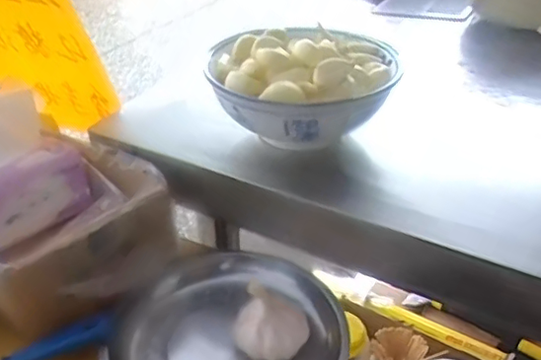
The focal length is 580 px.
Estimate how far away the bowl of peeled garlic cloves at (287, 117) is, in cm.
47.5
